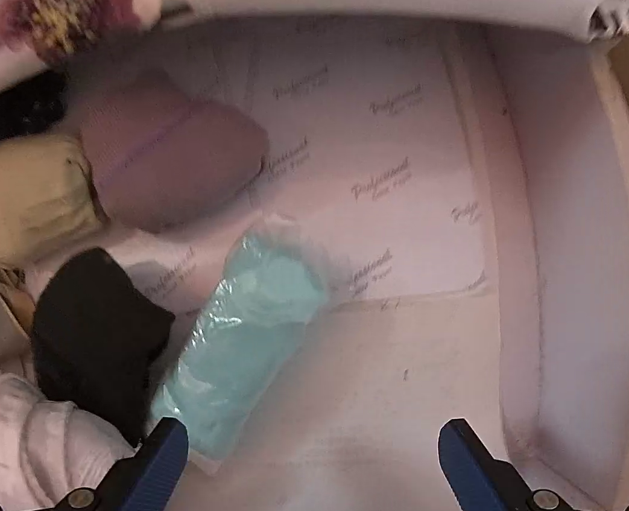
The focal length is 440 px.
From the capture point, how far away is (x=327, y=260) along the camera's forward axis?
0.23 m

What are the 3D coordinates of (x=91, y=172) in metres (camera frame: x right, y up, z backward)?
(-0.143, 0.059, -0.217)

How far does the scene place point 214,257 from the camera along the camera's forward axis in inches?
9.40

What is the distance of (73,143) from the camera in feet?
0.69

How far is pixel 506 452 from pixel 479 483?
0.686 ft

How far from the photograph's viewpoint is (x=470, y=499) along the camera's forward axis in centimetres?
6.4

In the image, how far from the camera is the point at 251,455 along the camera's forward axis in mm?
220

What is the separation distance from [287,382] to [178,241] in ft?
0.38

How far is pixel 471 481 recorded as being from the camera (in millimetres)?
65

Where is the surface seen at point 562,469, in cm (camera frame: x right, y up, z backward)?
(17.0, -13.3, -18.6)

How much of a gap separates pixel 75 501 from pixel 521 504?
0.08m

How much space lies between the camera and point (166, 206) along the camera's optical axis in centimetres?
21.6

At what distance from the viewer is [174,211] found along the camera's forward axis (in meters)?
0.22

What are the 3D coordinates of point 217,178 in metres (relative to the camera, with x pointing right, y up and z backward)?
(-0.056, 0.046, -0.216)

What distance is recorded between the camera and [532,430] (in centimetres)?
22.3
